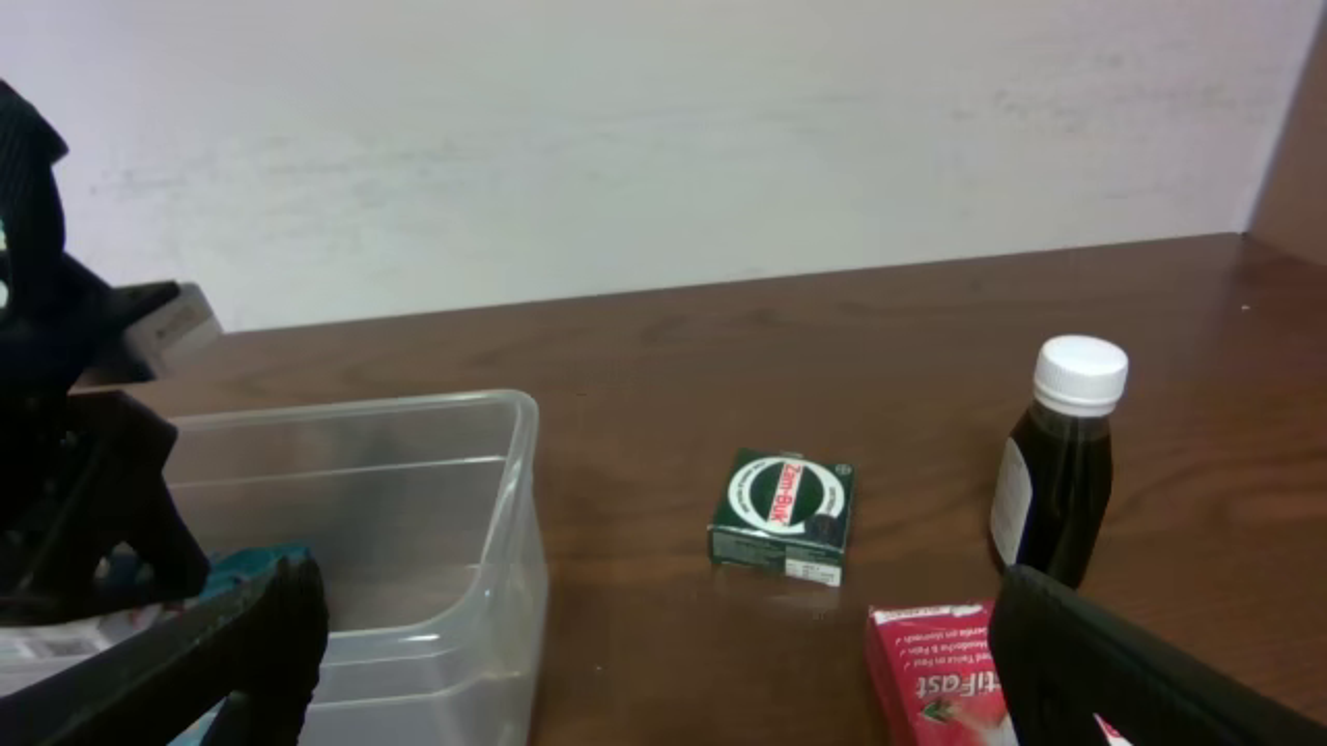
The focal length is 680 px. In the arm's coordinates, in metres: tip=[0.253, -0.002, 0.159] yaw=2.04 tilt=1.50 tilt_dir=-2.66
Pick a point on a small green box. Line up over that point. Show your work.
Small green box: at (780, 521)
Spot straight below the gripper: below the image
Error right in the image ≈ 0.037 m
Error up in the image ≈ 0.174 m
Image right, in the arm's axes = (cos(yaw), sin(yaw)) = (cos(2.04), sin(2.04)) = (-0.452, 0.892)
Image up, in the arm's axes = (-sin(yaw), cos(yaw)) = (-0.892, -0.452)
Move = error right × image right + error up × image up = 0.037 × (-0.452, 0.892) + 0.174 × (-0.892, -0.452) = (-0.172, -0.046) m
New position = tip + move = (0.253, -0.002) + (-0.172, -0.046) = (0.081, -0.048) m
Length of the move = √((-0.172)² + (-0.046)²) = 0.178 m
Lined up before the move (within 0.02 m)? 0.178 ≥ 0.02, so no
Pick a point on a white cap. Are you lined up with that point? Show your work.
White cap: at (1081, 374)
Spot straight below the gripper: below the image
Error right in the image ≈ 0.148 m
Error up in the image ≈ 0.151 m
Image right, in the arm's axes = (cos(yaw), sin(yaw)) = (cos(2.04), sin(2.04)) = (-0.452, 0.892)
Image up, in the arm's axes = (-sin(yaw), cos(yaw)) = (-0.892, -0.452)
Move = error right × image right + error up × image up = 0.148 × (-0.452, 0.892) + 0.151 × (-0.892, -0.452) = (-0.202, 0.064) m
New position = tip + move = (0.253, -0.002) + (-0.202, 0.064) = (0.051, 0.062) m
Length of the move = √((-0.202)² + 0.064²) = 0.212 m
Lined up (within 0.02 m)? 0.212 ≥ 0.02, so no
